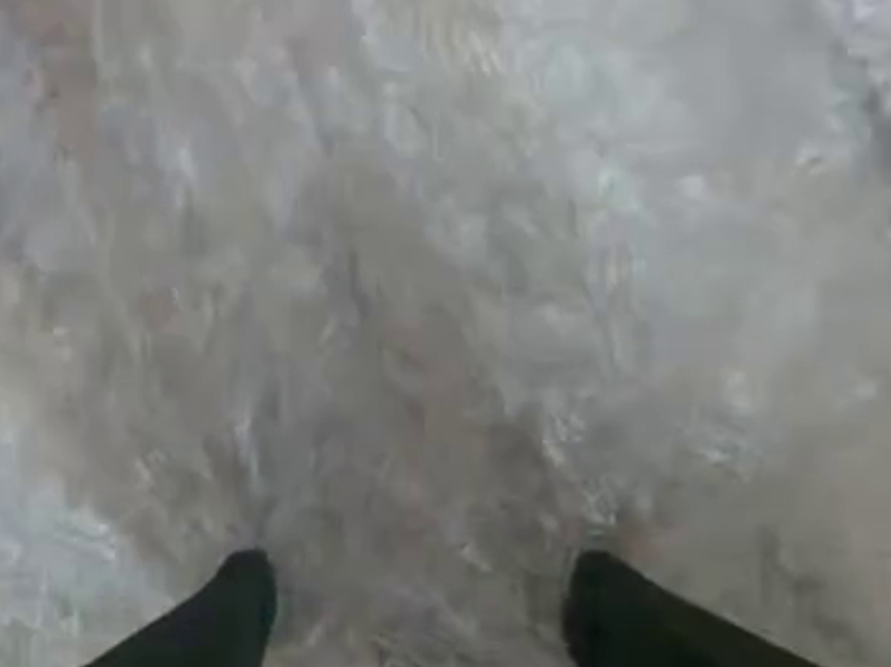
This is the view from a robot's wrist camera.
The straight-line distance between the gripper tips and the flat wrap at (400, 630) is 1.0 centimetres.
